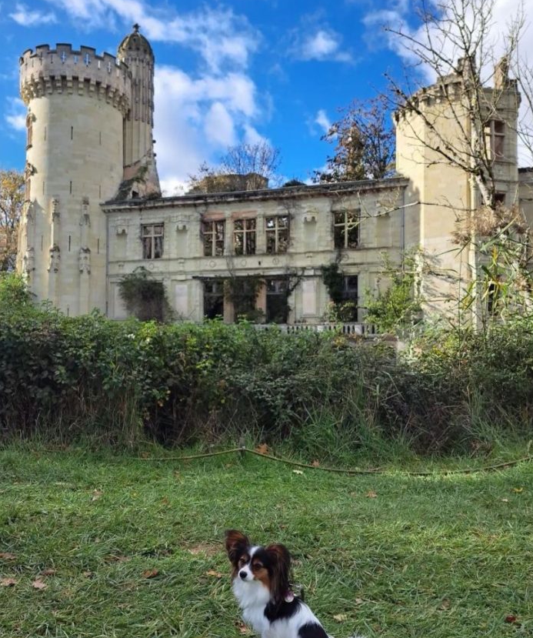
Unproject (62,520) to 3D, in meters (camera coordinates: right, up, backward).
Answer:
(-1.62, -1.60, -4.24)

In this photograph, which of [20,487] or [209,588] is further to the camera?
[20,487]

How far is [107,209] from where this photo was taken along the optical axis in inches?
1142

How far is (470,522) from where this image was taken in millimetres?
4595

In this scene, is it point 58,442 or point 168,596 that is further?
point 58,442

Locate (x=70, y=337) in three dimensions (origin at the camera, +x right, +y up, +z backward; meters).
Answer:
(-2.78, -0.26, -7.55)

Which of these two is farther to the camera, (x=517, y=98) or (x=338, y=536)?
(x=517, y=98)

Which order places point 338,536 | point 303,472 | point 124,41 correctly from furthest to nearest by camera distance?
1. point 124,41
2. point 303,472
3. point 338,536

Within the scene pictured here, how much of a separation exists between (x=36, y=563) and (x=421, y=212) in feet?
75.9

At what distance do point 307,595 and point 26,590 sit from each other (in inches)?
66.5

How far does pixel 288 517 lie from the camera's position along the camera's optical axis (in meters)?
4.55

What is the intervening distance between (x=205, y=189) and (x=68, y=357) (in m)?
32.4

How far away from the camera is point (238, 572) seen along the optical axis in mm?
2403

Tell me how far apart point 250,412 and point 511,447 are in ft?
11.5

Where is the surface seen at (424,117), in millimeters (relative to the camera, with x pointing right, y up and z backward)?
(5139, 6588, -17909)

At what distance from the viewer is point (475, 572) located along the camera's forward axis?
365cm

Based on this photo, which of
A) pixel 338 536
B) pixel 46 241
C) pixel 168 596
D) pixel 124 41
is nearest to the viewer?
pixel 168 596

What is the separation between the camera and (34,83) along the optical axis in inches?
1147

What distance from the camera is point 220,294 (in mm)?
27352

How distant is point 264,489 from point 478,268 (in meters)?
7.16

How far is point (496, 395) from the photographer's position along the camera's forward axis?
8082 mm

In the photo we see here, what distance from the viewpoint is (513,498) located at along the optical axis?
210 inches

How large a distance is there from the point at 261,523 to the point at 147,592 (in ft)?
4.27
